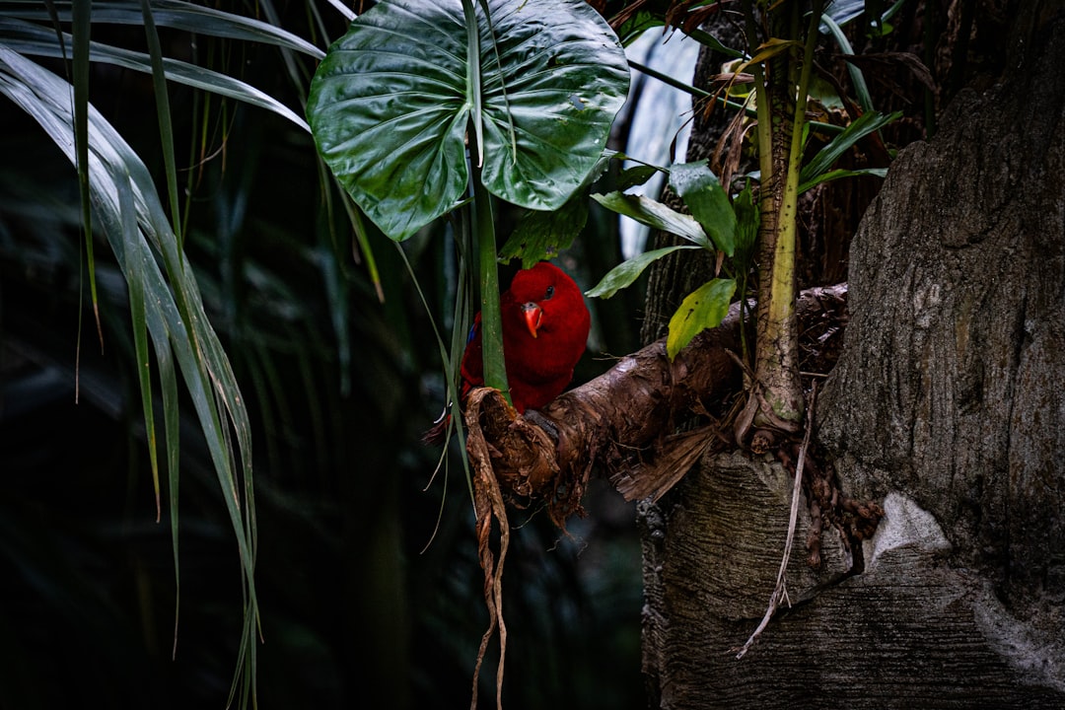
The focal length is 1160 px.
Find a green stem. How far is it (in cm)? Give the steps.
Position in the image: (489, 285)
Opposite edges: (471, 145), (508, 400)
Apparent size = √((508 − 471)² + (400 − 145)²) = 258 px
True size ≈ 19.5 cm
Depth = focal length × true size ÷ apparent size = 1160 × 19.5 ÷ 258 = 87.7 cm
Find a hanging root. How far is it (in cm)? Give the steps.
Position in the image: (789, 539)
Opposite edges: (743, 657), (815, 385)
Apparent size = √((815 − 743)² + (657 − 385)²) = 281 px
True size ≈ 23.7 cm
Depth = focal length × true size ÷ apparent size = 1160 × 23.7 ÷ 281 = 97.8 cm
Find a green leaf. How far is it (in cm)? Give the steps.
Position in the image: (553, 224)
Opposite edges: (503, 262), (617, 153)
Apparent size = √((617 − 503)² + (262 − 153)²) = 158 px
True size ≈ 13.9 cm
Depth = focal length × true size ÷ apparent size = 1160 × 13.9 ÷ 158 = 102.1 cm
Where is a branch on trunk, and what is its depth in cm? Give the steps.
Position in the image: (625, 417)
Opposite edges: (478, 513), (842, 319)
Apparent size = √((842 − 478)² + (513 − 319)²) = 412 px
True size ≈ 37.2 cm
Depth = focal length × true size ÷ apparent size = 1160 × 37.2 ÷ 412 = 104.7 cm
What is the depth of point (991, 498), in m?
0.93
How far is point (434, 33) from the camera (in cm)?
93.1
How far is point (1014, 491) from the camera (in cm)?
91.4
